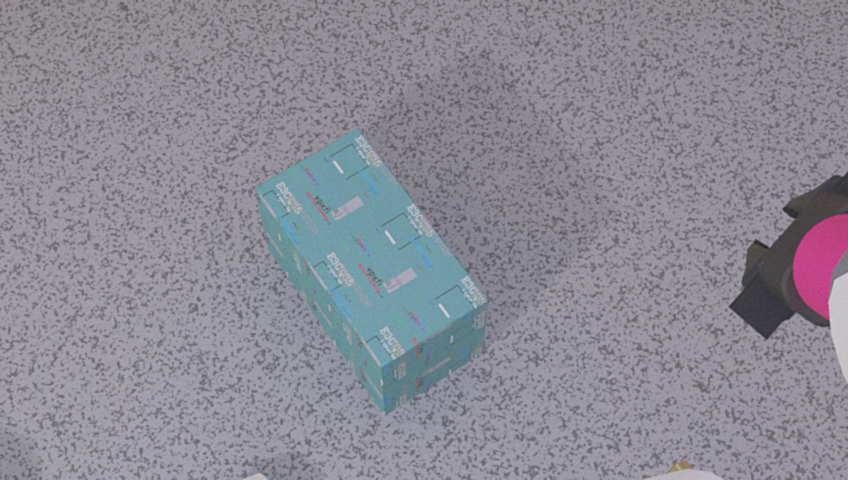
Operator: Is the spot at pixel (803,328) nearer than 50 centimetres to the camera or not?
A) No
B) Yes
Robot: A
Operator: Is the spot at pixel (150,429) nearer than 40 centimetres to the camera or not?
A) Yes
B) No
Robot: B
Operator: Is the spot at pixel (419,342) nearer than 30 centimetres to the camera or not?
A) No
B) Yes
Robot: A
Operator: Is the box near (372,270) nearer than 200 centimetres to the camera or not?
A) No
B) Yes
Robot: B
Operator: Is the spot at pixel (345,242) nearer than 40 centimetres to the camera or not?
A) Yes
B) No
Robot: B
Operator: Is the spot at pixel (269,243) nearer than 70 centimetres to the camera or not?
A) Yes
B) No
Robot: B
